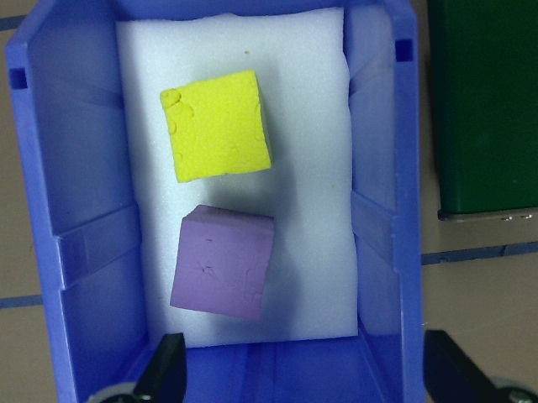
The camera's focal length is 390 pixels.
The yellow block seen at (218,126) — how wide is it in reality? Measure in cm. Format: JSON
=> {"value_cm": 5.5}
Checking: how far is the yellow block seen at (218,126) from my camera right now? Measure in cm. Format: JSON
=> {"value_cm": 22.9}
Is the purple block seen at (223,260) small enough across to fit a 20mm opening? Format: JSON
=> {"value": false}
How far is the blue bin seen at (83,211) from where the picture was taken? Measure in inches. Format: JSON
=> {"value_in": 9.1}
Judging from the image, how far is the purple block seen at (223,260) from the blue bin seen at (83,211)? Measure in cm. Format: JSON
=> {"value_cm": 8.8}
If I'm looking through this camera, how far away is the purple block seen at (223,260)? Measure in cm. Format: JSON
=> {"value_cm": 24.5}
